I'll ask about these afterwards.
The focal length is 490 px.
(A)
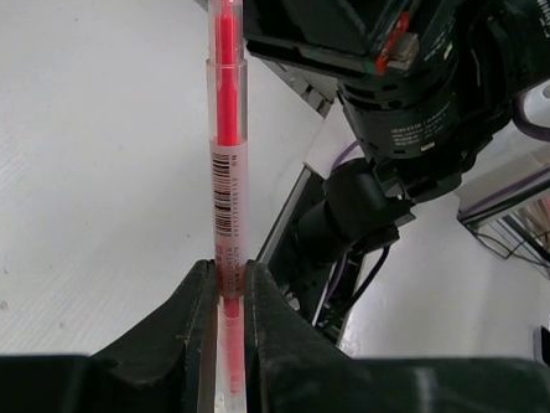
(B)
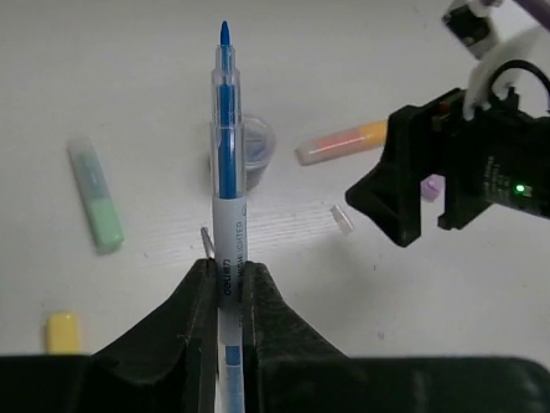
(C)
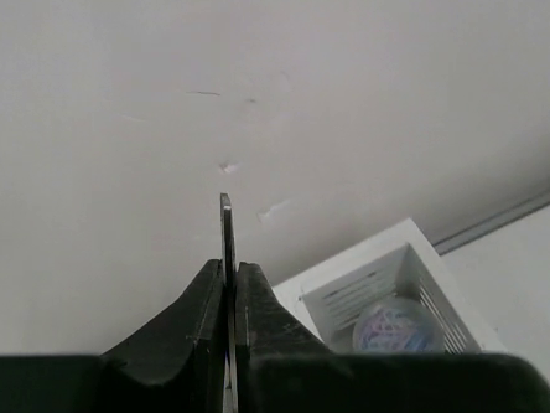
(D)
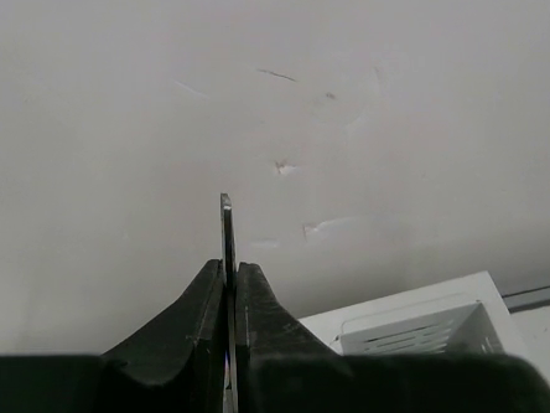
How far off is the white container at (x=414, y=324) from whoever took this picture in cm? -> 25.5
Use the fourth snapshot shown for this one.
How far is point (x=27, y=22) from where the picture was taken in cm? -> 18.8
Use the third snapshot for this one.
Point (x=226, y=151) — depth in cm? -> 30.5
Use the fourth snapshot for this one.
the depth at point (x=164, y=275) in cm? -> 33.7
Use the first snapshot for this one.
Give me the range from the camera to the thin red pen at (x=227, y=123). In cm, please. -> 12.0
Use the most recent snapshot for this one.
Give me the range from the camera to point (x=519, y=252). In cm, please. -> 37.3
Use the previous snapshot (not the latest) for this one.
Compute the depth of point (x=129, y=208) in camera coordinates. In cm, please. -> 31.2
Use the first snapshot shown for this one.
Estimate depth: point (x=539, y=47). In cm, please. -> 21.6
